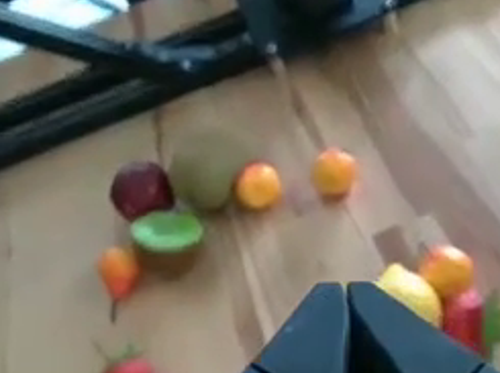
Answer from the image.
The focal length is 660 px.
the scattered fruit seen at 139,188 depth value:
48 cm.
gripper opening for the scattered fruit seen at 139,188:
4 cm.
